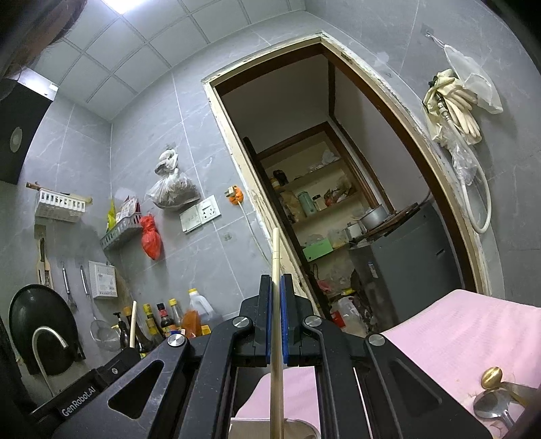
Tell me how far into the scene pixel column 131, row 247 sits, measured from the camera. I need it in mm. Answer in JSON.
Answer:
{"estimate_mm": 836}
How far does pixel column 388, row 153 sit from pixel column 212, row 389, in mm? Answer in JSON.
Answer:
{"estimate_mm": 1548}
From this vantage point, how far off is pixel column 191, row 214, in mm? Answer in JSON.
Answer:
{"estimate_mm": 763}
